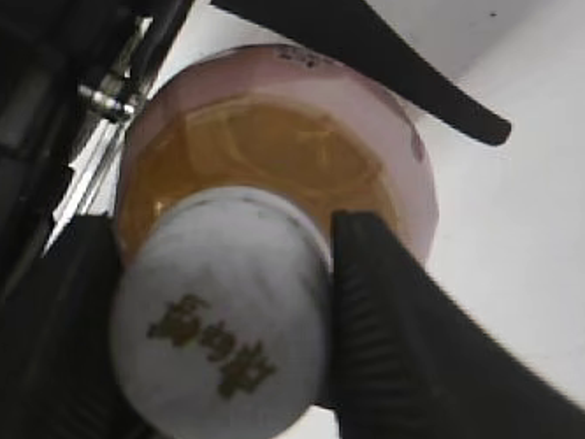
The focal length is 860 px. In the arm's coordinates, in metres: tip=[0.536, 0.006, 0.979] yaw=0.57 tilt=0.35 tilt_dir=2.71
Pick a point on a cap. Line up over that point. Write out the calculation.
Cap: at (216, 322)
Spot straight below the gripper: (226, 280)
Error right in the picture ~ 0.000 m
Error up in the picture ~ -0.001 m
Picture right, in the arm's axes = (cos(yaw), sin(yaw)) = (cos(0.57), sin(0.57)) = (0.842, 0.540)
Picture up, in the arm's axes = (-sin(yaw), cos(yaw)) = (-0.540, 0.842)
Move = error right * picture right + error up * picture up = 0.000 * (0.842, 0.540) + (-0.001) * (-0.540, 0.842) = (0.001, -0.001) m
Target = tip + move = (0.536, 0.006) + (0.001, -0.001) = (0.537, 0.005) m
Length of the move = sqrt(0.001**2 + (-0.001)**2) = 0.001 m
Already lined up (within 0.02 m)? 0.001 < 0.02, so yes
